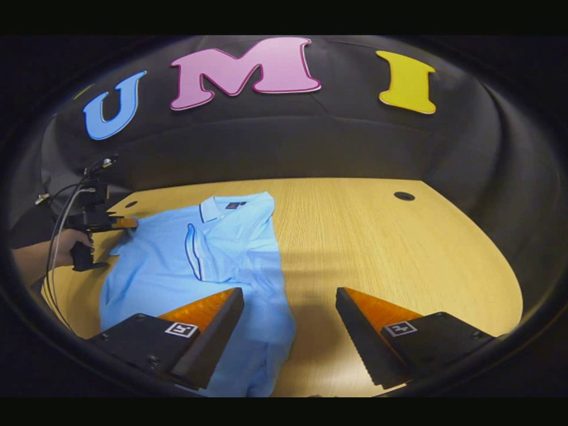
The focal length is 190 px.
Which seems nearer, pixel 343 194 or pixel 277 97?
pixel 277 97

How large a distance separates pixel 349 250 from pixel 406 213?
0.20m

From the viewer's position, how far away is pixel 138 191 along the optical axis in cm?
61.7

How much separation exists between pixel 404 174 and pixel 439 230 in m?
0.28

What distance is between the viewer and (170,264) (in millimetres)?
277

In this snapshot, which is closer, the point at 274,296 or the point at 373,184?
the point at 274,296

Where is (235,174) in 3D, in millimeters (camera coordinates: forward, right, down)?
(556, -150, -135)

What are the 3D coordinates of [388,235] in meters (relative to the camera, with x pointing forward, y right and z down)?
(0.302, 0.189, 0.046)

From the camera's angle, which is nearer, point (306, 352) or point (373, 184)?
point (306, 352)

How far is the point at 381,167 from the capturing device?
0.49 m

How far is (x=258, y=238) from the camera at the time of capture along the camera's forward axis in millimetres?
319

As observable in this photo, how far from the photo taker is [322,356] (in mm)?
140

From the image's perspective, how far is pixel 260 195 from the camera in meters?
0.44

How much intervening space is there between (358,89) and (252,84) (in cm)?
24.4

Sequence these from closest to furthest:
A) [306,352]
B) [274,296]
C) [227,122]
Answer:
[306,352], [274,296], [227,122]

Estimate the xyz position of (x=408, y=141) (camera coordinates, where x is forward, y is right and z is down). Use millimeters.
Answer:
(411, 348, -233)

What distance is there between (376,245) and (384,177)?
344 mm

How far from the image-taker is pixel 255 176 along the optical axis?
560 millimetres

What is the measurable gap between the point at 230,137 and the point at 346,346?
53.5cm

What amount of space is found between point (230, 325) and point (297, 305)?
12.2cm

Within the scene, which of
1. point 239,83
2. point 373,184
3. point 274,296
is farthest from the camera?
point 373,184

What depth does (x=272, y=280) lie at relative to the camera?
0.24m

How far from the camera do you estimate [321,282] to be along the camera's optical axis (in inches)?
9.24
